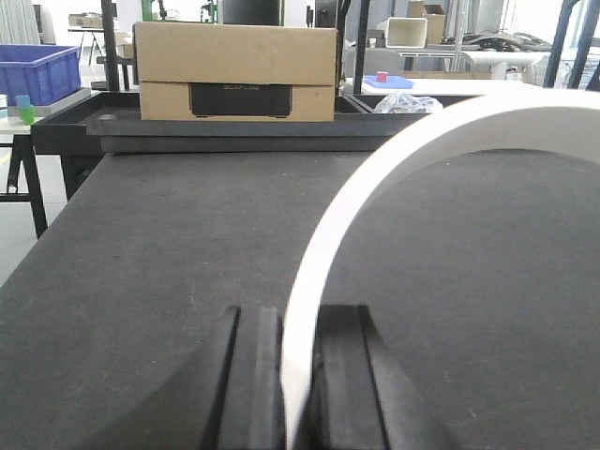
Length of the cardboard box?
44.4 centimeters
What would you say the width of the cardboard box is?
20.9 centimeters
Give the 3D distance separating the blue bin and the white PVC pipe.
171.6 centimeters
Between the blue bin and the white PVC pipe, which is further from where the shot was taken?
The blue bin
